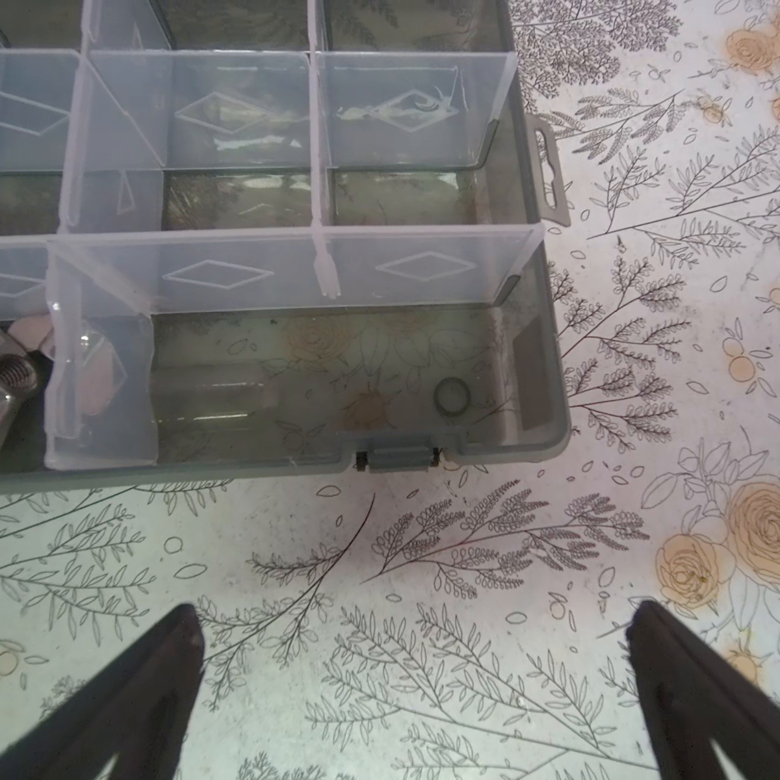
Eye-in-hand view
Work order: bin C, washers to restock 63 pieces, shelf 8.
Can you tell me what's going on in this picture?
A partly see-through grey box with divided compartments sits on a surface printed with leafy branches and orange flowers, with two dark gripper fingers at the bottom edge.
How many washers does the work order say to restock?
63 pieces.
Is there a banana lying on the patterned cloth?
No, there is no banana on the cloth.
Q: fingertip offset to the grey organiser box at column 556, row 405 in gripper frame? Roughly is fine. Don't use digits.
Right: forty-six millimetres, up: eighteen millimetres, forward: sixty millimetres
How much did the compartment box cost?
The photo can't tell me that.
